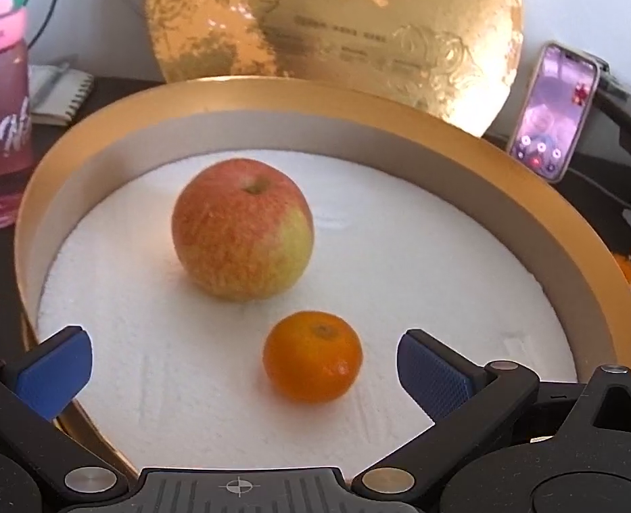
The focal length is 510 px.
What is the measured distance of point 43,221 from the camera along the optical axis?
24.1 centimetres

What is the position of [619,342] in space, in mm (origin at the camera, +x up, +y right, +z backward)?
(-57, 194, -274)

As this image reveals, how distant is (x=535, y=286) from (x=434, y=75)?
21.4cm

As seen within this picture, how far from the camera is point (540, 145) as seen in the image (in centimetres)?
56.1

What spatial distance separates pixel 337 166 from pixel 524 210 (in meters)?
0.164

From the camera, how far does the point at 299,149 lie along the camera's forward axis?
1.410 ft

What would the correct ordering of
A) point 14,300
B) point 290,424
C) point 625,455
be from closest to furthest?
point 625,455, point 290,424, point 14,300

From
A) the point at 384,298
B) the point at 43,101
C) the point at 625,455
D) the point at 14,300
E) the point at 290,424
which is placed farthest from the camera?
the point at 43,101

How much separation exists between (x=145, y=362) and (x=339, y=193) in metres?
0.219

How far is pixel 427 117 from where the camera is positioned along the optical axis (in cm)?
41.0

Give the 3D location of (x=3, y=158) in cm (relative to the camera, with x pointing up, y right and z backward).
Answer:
(5.9, -19.5, -26.8)

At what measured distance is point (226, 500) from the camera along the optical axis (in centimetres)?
5.8

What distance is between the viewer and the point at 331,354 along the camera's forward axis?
0.232 meters

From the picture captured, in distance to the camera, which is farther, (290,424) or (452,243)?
(452,243)

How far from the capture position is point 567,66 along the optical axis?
0.516m

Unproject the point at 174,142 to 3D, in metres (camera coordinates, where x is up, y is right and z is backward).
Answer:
(0.087, -0.106, -0.367)

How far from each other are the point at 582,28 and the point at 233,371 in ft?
2.104

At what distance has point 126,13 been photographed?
1.544ft

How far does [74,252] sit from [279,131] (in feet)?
0.669

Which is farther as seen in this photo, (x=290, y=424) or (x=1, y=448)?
(x=290, y=424)

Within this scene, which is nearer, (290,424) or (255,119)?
(290,424)

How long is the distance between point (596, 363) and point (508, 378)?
0.822 feet

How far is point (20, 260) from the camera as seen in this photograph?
0.187 meters
